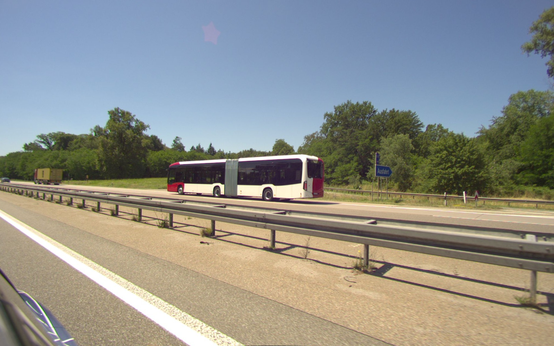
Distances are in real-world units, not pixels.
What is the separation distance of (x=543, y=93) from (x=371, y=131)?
33.7 meters

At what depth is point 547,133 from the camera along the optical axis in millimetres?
43402

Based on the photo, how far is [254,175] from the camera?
73.8 ft

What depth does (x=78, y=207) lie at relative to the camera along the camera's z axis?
14.2m

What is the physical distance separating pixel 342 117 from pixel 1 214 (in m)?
74.5

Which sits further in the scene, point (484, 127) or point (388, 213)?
point (484, 127)

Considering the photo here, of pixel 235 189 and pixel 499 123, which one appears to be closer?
pixel 235 189

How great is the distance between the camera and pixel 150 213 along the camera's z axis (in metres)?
11.9

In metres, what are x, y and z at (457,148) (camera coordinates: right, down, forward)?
(22.78, -2.80, 35.53)

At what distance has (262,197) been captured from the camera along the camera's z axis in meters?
21.8

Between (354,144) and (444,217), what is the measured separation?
65024mm

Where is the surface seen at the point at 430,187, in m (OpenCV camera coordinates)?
(20.12, 1.92, 36.75)

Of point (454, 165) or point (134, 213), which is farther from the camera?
point (454, 165)

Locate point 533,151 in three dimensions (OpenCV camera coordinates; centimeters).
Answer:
(4005, -302, 4421)

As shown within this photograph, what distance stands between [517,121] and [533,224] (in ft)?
171

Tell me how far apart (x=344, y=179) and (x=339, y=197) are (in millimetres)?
1570

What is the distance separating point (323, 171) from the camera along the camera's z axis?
18637 millimetres

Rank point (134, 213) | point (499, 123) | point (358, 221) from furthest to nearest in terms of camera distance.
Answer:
point (499, 123)
point (134, 213)
point (358, 221)

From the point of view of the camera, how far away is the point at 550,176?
42.9 metres

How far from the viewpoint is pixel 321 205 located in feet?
64.3

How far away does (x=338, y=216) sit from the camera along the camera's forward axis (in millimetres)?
12227

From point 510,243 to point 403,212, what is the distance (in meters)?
12.4

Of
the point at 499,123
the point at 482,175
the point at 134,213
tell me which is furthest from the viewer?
the point at 499,123
